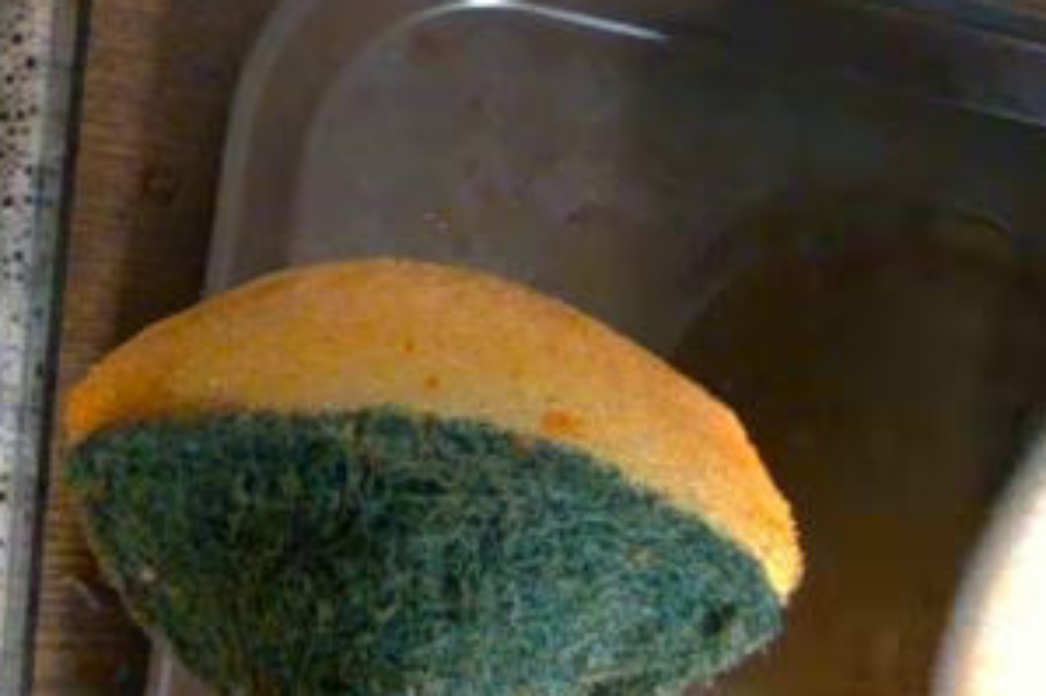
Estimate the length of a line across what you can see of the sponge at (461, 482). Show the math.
Real span ~ 4.0 cm
Edges: (190, 663), (650, 356)
Span in pixels = sqrt((650 - 190)**2 + (663 - 356)**2) = 553 px
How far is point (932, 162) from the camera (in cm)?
21.7
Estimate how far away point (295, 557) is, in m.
0.072
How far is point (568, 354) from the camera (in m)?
0.081
